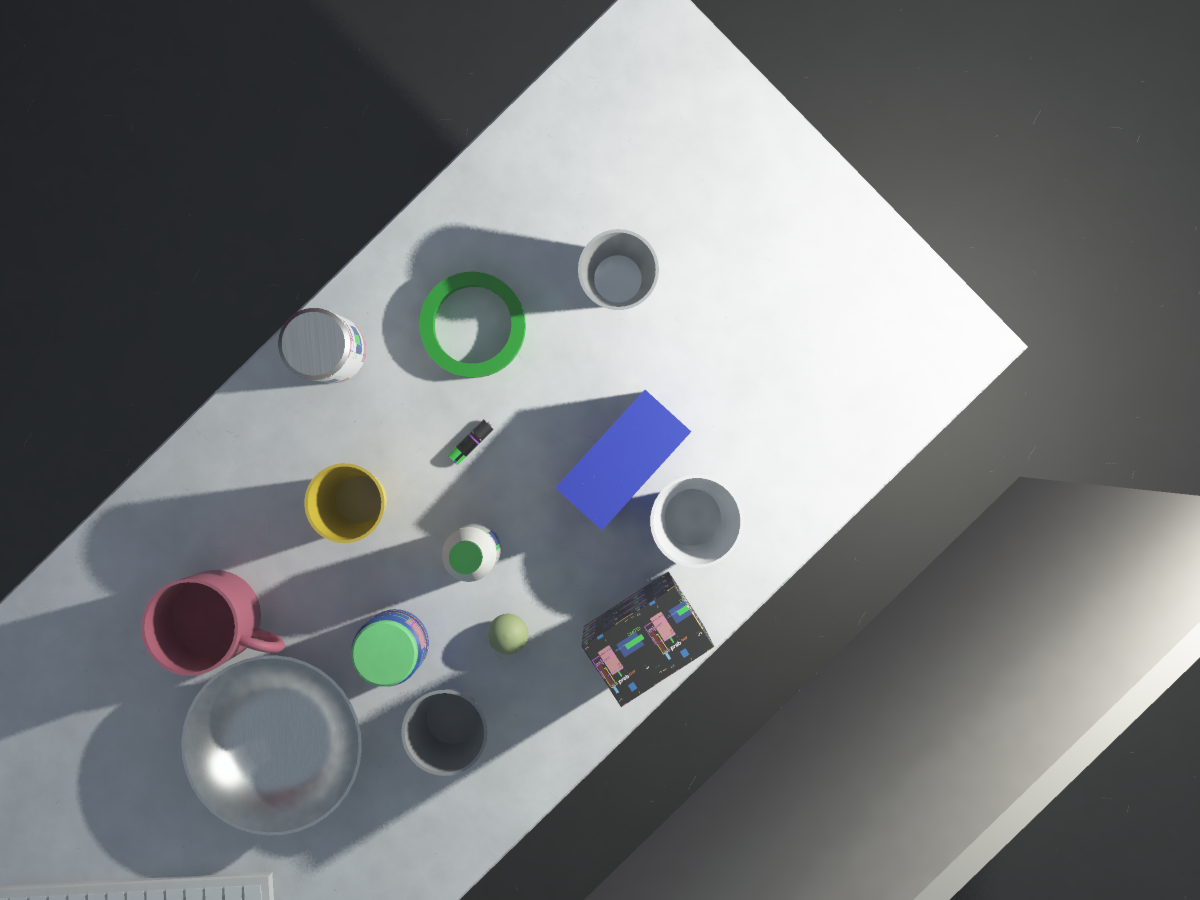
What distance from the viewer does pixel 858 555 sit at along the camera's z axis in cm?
255.6

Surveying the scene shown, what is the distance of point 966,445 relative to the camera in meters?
2.554

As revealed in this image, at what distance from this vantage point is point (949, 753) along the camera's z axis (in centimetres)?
174.0

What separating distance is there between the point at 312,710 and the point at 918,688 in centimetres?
66.5

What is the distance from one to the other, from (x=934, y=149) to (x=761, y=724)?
823 millimetres

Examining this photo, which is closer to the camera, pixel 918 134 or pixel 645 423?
pixel 645 423

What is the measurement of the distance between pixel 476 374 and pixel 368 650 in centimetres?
28.5

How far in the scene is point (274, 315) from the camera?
2.556 m

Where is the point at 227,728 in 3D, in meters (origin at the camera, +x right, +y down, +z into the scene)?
(-0.363, 0.271, 1.816)

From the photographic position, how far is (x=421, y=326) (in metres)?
1.796

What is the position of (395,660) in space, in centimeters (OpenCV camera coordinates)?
(-18.9, 19.5, 172.5)

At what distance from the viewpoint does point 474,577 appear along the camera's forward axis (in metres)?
1.719

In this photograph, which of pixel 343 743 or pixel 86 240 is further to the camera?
pixel 86 240

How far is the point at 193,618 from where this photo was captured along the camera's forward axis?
5.971 ft

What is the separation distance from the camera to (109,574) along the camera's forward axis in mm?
1824

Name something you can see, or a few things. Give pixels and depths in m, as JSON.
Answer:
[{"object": "cup", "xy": [344, 503], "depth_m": 1.818}, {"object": "box", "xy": [645, 639], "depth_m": 1.649}]

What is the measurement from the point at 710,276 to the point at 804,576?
83.2cm
